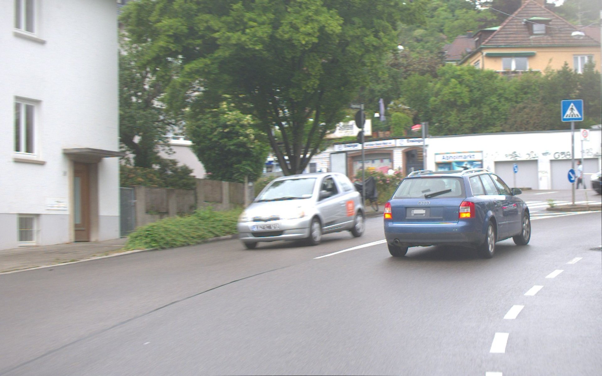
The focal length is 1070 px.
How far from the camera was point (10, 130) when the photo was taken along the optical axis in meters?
25.3

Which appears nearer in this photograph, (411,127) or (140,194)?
(140,194)

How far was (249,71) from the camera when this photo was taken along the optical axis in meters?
32.0

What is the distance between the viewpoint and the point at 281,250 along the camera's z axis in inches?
824

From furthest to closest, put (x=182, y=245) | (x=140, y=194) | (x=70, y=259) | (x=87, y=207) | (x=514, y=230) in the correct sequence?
(x=140, y=194)
(x=87, y=207)
(x=182, y=245)
(x=70, y=259)
(x=514, y=230)

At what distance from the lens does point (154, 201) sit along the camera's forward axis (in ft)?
106

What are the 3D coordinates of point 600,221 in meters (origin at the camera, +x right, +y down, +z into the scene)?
(7.22, 0.90, 25.76)

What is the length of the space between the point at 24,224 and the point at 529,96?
44.8 metres

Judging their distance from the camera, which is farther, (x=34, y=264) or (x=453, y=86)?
(x=453, y=86)

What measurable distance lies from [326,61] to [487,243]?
1384 centimetres

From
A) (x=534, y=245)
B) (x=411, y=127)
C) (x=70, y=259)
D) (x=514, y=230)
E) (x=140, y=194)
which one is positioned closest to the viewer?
(x=514, y=230)

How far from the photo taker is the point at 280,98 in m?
32.0

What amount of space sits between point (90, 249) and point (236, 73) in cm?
700

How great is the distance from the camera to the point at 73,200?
27.7 metres

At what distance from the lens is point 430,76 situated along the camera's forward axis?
6700cm

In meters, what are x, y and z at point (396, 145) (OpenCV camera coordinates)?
(5.63, -2.24, 62.09)

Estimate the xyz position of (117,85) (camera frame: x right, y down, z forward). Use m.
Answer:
(-5.09, -2.75, 30.04)

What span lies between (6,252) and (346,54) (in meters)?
12.2

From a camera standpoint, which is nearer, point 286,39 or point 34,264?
point 34,264

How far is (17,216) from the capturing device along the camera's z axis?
25.5 metres

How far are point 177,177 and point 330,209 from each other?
14672 millimetres

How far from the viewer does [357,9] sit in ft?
111

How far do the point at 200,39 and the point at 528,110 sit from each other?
38583 millimetres
